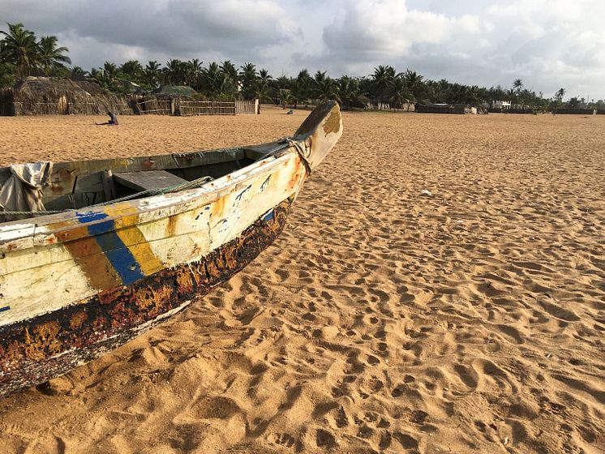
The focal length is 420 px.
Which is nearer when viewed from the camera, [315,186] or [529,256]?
[529,256]

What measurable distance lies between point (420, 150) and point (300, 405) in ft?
37.4

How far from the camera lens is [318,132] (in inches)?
169

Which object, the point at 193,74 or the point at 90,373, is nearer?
the point at 90,373

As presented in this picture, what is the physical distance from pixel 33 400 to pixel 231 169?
9.43 ft

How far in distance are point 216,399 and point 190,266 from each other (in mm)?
816

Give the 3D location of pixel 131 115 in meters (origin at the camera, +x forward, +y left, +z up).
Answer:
(28.22, 11.42, 7.46)

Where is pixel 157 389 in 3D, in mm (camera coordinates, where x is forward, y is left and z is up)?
(2375, 815, -915)

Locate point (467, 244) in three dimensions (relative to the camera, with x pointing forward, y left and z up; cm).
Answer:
(463, -181, -19)

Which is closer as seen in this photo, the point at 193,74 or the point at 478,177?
the point at 478,177

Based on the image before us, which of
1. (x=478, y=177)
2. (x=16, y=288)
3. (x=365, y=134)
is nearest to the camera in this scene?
(x=16, y=288)

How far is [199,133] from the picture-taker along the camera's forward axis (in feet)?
53.9

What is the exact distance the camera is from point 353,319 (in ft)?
10.3

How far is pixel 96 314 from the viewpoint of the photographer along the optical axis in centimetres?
221

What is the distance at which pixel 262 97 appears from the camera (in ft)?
172

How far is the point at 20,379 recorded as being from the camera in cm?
200

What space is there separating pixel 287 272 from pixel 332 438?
6.71ft

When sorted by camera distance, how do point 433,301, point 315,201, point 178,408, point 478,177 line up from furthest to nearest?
point 478,177
point 315,201
point 433,301
point 178,408

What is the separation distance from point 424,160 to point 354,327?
818 centimetres

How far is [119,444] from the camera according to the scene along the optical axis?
78.6 inches

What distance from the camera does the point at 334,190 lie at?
709 cm

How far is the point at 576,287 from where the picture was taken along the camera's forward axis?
3.54 metres

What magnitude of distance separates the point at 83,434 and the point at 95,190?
2.39 metres
